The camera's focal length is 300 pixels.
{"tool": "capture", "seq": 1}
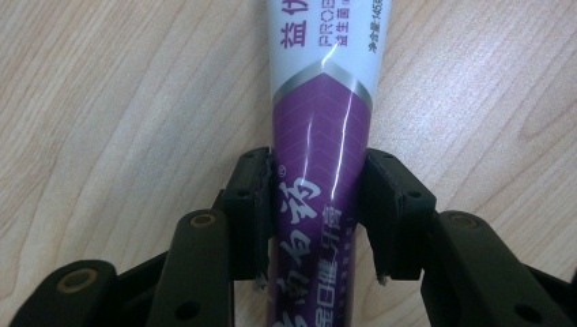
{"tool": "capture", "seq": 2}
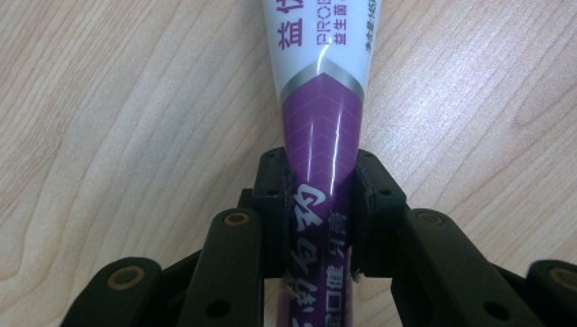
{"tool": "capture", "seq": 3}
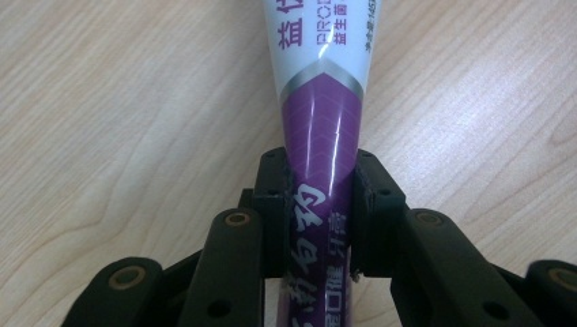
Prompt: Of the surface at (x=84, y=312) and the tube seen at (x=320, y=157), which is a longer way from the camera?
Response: tube seen at (x=320, y=157)

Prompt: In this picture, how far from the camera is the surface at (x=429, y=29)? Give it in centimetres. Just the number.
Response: 12.6

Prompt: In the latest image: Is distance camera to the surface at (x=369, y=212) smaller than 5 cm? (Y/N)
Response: N

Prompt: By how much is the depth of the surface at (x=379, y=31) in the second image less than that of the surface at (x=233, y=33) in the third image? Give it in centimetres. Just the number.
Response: 2.3

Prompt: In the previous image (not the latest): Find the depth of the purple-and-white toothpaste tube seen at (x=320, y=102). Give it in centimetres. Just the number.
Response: 7.8

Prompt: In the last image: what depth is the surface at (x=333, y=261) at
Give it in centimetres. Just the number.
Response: 8.6

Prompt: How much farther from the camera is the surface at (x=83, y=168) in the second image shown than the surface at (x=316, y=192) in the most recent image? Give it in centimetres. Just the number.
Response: 3.0

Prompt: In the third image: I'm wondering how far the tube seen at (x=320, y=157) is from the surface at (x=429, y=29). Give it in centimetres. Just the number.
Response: 8.6

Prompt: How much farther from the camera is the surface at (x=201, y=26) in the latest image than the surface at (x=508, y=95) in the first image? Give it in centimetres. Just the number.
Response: 2.6

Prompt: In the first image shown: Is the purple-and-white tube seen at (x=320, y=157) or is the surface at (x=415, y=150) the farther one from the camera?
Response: surface at (x=415, y=150)

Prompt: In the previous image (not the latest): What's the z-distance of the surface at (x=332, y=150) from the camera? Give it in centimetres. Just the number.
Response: 8.0

